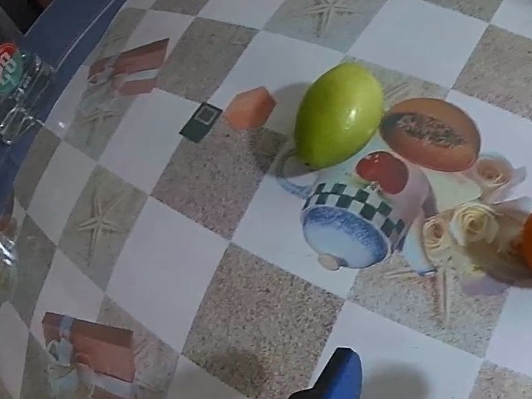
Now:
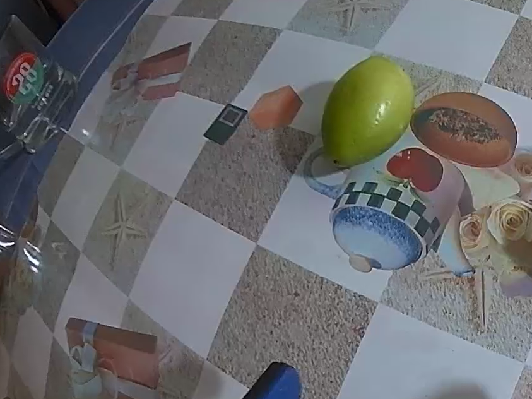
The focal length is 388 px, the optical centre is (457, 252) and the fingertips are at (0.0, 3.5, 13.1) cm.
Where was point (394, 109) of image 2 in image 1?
[364, 114]
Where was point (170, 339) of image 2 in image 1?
[145, 333]
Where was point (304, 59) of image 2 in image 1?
[279, 60]
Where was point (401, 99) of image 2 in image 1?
[371, 105]
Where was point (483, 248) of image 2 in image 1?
[445, 249]
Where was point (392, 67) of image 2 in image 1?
[364, 73]
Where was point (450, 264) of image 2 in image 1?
[413, 263]
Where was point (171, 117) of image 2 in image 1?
[147, 113]
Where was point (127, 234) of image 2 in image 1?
[103, 230]
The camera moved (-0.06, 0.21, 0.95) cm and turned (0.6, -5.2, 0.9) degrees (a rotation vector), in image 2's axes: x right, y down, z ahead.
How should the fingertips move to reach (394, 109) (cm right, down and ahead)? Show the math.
Same point in image 1: (364, 114)
Lens distortion: large, but it mostly cancels out here
With the camera's turn undone = (364, 114) rotated by (-0.6, 5.2, -0.9) degrees = (399, 122)
Disparity in y = 122 − 109 = 13 px
Pixels from centre = 122 − 252 = -130 px
Depth = (focal length × move down − pixels from centre × move ahead) / disparity = (388 × 0.21 − (-130) × 0.95) / 13 = (81.48 − (-123.5)) / 13 = 204.98 / 13 = 15.8 cm
Right of the camera ≈ -2.7 cm
Down from the camera ≈ -6.2 cm
Offset = (right, down, depth) − fingertips = (-2.7, -6.2, 15.8) − (0.0, 3.5, 13.1) = (-2.7, -9.7, 2.7) cm
Would closing now pinch that exact spot? no
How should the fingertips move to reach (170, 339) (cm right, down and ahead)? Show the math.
Same point in image 1: (145, 333)
Lens distortion: too large to triangulate
Depth ≈ 15.1 cm
Right of the camera ≈ -14.3 cm
Down from the camera ≈ 4.3 cm
Offset = (right, down, depth) − fingertips = (-14.3, 4.3, 15.1) − (0.0, 3.5, 13.1) = (-14.3, 0.8, 2.0) cm
Would closing now pinch that exact spot? no
